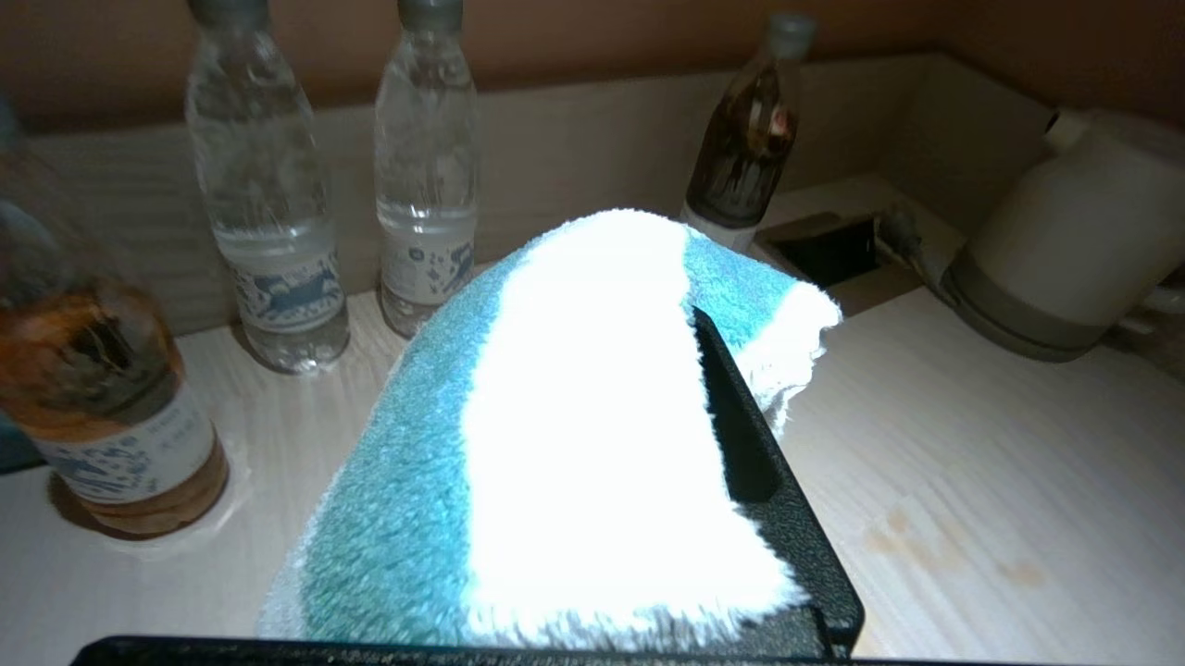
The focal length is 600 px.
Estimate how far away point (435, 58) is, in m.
0.317
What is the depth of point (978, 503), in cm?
42.1
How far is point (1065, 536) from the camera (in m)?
0.414
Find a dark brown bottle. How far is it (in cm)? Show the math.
Location: (751, 132)
Edge pixels: (714, 110), (793, 141)
Size in pixels = sqrt((793 - 714)^2 + (141 - 110)^2) = 85 px
Real size: about 5.9 cm
Distance from the camera = focal length * real size / size in pixels = 600 * 5.9 / 85 = 41.6 cm
